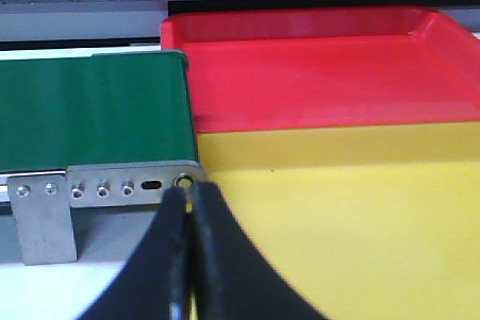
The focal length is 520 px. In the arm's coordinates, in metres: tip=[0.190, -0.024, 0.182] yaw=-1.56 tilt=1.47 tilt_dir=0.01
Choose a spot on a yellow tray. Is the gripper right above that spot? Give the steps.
Yellow tray: at (396, 225)
Where the gripper would land: below the image
Error right in the image: about 0.130 m
Error up in the image: about 0.184 m
Image right, in the arm's axes = (cos(yaw), sin(yaw)) = (cos(-1.56), sin(-1.56)) = (0.011, -1.000)
Image up, in the arm's axes = (-sin(yaw), cos(yaw)) = (1.000, 0.011)
Move = error right * image right + error up * image up = 0.130 * (0.011, -1.000) + 0.184 * (1.000, 0.011) = (0.185, -0.128) m
Target = tip + move = (0.190, -0.024) + (0.185, -0.128) = (0.375, -0.152) m
Length of the move = sqrt(0.185^2 + (-0.128)^2) = 0.225 m
Lined up (within 0.02 m)? 0.225 >= 0.02, so no
